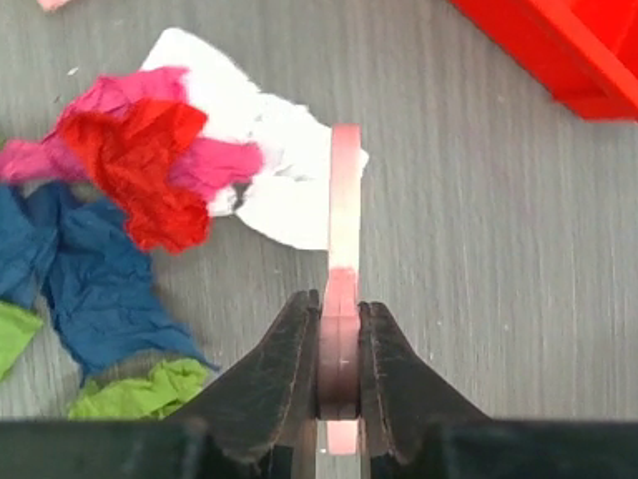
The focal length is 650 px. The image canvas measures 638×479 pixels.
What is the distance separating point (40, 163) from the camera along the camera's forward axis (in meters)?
0.296

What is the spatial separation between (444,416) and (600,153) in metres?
0.442

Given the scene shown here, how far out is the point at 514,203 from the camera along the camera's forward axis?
0.435 metres

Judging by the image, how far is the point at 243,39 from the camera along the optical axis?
344 millimetres

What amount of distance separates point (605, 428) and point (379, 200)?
0.358 m

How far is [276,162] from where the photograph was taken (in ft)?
1.174

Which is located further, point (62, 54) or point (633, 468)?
point (62, 54)

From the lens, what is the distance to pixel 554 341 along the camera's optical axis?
1.517 feet

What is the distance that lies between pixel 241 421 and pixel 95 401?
260 mm

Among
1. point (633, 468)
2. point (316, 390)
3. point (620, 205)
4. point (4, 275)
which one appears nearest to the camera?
point (633, 468)

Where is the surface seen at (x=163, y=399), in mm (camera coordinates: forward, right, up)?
(321, -75, -78)

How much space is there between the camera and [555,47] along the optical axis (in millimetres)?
371

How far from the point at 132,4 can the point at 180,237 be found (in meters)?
0.117

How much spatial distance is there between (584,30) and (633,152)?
17.4 cm

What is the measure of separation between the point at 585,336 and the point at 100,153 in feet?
1.199

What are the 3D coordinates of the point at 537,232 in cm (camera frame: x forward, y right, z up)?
(44.6, 15.3, 0.5)

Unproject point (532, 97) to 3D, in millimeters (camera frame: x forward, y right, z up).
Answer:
(435, 146, 97)

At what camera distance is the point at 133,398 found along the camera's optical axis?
31.7cm

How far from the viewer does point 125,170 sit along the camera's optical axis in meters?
0.291

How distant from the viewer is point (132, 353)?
32.2 centimetres

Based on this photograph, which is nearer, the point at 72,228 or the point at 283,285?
the point at 72,228

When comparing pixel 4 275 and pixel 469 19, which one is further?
pixel 469 19

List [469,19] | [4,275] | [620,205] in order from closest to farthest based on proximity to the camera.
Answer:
[4,275]
[469,19]
[620,205]
